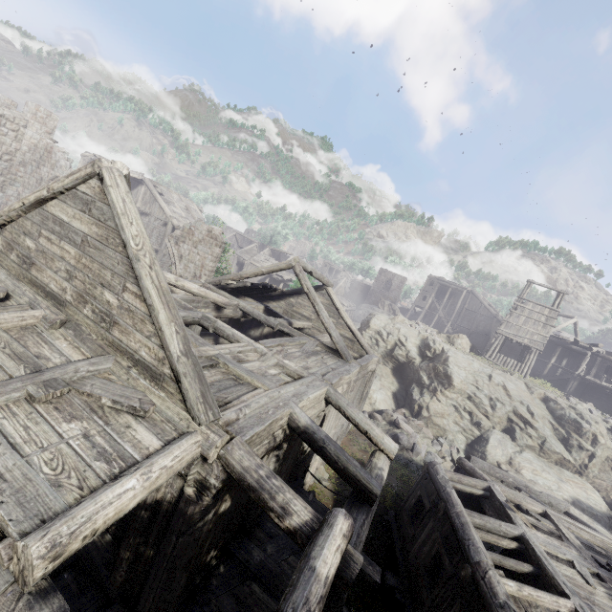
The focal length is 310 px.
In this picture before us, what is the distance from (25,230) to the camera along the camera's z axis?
6875 millimetres

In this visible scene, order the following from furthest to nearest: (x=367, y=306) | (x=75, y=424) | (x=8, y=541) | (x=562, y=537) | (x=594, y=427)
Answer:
(x=367, y=306), (x=594, y=427), (x=562, y=537), (x=75, y=424), (x=8, y=541)

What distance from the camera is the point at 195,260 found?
18.0 m

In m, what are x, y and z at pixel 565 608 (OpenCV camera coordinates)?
(5.92, 6.90, 6.98)

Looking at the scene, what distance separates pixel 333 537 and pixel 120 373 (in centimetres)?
417

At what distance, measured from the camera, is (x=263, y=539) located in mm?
6848

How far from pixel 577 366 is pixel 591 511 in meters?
18.8

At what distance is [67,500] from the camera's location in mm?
3309

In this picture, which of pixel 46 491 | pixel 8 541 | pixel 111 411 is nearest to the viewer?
pixel 8 541

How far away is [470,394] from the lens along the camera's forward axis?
70.6 feet

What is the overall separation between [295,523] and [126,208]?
19.3 feet

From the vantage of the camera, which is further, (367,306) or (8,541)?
(367,306)

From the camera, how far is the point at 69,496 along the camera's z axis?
11.0ft

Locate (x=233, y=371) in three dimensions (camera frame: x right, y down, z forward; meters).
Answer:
(-1.74, 1.58, 7.39)

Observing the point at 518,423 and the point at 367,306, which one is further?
the point at 367,306

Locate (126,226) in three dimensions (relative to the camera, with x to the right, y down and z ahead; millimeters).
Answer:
(-3243, -1444, 5535)

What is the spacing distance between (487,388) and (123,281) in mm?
23814

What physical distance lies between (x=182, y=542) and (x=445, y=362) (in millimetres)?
21983

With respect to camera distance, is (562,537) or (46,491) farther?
(562,537)

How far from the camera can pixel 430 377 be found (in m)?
23.0

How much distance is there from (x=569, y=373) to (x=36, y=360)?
136 feet

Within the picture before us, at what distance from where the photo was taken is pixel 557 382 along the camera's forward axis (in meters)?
31.7

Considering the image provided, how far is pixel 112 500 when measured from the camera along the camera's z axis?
336 cm
